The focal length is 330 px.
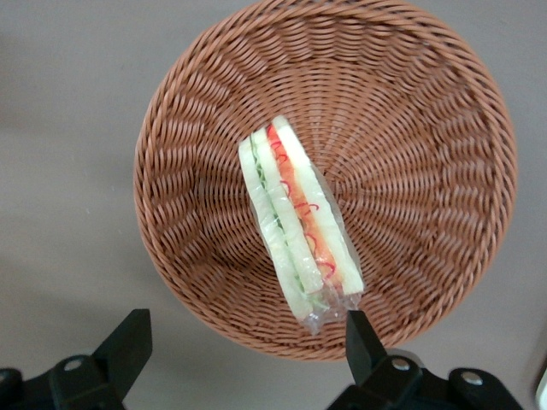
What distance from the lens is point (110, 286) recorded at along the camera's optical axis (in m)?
0.343

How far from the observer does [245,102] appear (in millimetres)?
282

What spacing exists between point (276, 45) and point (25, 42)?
0.220m

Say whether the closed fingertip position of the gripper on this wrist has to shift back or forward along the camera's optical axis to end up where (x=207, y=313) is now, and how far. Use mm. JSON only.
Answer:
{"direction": "forward", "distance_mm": 123}

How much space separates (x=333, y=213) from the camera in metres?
0.219

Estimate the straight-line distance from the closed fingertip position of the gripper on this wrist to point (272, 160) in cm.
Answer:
12.1

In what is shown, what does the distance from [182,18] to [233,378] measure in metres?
0.363

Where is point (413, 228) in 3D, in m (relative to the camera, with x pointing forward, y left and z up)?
(0.302, -0.125, -0.017)

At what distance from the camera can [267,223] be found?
0.227 m

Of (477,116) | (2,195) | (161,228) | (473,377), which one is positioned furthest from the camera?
(2,195)

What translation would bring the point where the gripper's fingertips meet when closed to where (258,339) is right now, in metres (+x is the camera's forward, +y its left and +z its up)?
(0.131, 0.003, -0.064)

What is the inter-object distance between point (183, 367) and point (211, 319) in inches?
4.67

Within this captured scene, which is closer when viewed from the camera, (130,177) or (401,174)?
(401,174)

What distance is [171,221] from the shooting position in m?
0.284

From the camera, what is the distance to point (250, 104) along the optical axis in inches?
11.13

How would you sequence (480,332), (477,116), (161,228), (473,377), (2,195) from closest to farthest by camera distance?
(473,377)
(477,116)
(161,228)
(2,195)
(480,332)

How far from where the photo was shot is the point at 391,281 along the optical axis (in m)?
0.312

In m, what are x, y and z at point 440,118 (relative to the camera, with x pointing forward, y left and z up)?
(0.266, -0.133, 0.074)

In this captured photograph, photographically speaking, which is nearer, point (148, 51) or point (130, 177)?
point (148, 51)

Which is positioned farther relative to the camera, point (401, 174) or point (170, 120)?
point (401, 174)

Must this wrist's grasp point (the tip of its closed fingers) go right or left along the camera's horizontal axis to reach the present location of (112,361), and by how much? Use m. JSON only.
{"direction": "left", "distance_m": 0.044}

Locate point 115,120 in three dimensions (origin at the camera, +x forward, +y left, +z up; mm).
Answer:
(300, 145, 81)

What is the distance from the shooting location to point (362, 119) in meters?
0.278

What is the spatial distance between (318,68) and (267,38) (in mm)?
51

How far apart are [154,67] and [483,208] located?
0.296 metres

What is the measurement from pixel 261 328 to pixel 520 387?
0.296 m

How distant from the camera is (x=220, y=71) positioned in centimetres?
25.2
